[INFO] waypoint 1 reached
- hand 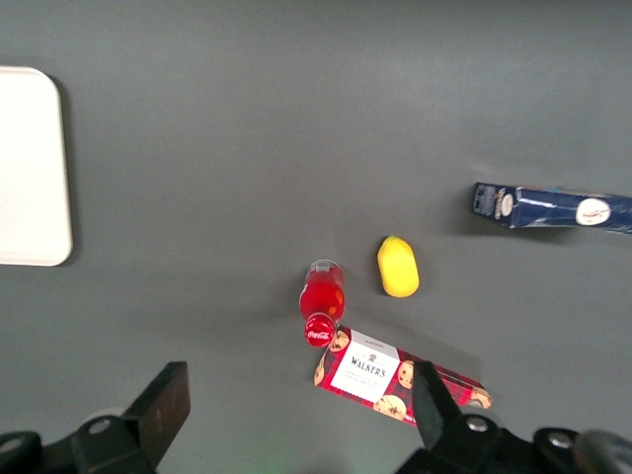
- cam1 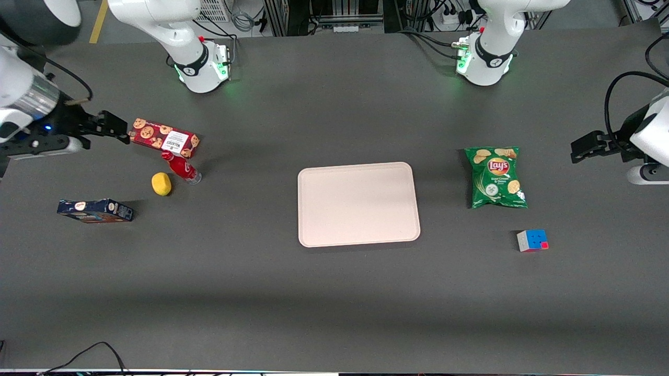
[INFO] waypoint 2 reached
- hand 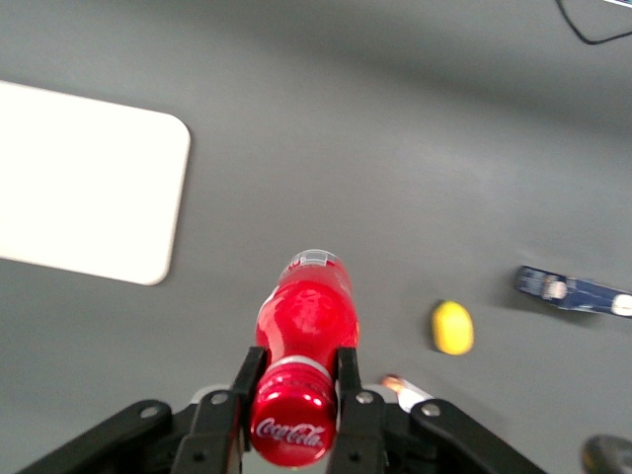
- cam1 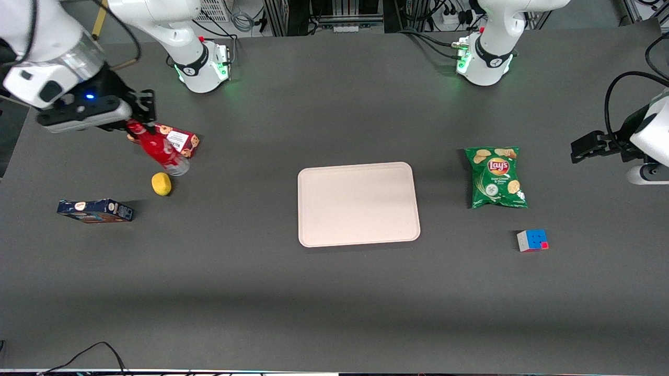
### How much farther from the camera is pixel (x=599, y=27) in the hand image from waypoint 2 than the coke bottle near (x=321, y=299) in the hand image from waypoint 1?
16.7 cm.

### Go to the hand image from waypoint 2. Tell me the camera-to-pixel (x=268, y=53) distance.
About 56.7 cm.

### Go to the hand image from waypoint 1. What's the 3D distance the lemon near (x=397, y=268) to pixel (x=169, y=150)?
About 34.5 cm.

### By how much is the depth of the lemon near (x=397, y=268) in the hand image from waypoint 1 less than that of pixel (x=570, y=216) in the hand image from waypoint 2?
9.4 cm.

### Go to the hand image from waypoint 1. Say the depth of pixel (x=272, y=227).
About 53.6 cm.

